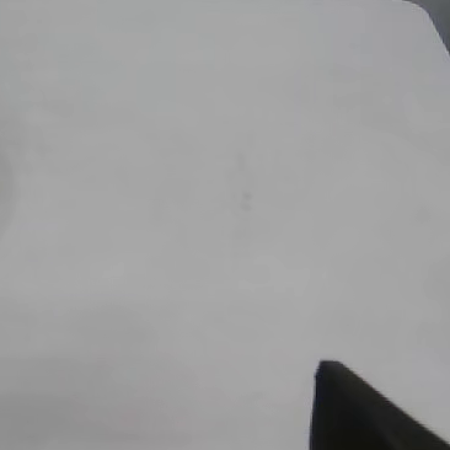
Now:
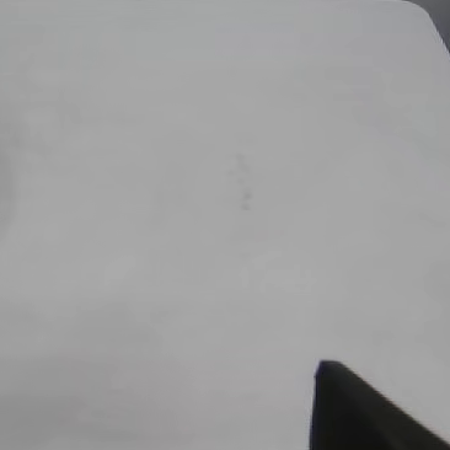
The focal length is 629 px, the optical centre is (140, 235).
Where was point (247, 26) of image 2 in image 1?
[247, 26]
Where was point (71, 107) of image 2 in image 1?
[71, 107]
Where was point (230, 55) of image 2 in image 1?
[230, 56]
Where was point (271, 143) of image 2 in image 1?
[270, 143]
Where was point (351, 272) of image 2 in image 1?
[350, 272]
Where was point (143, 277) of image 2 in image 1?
[142, 277]
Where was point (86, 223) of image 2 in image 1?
[86, 223]
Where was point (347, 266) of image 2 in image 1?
[346, 266]
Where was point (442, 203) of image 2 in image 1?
[441, 203]
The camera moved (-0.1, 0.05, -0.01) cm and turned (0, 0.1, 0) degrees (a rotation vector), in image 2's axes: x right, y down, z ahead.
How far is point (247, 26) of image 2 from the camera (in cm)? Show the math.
Same point in image 1: (247, 26)
Lens distortion: small
With the camera's turn undone = (247, 26) rotated by (0, -0.1, 0) degrees = (246, 26)
Shift in x = 246 - 247 = -1 px, too small to triangulate
Depth: about 65.5 cm
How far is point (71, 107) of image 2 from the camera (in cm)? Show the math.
Same point in image 1: (71, 107)
Lens distortion: small
With the camera's turn undone = (71, 107) rotated by (0, -0.1, 0) degrees = (70, 107)
Shift in x = 70 - 71 = -1 px, too small to triangulate
Depth: about 56.2 cm
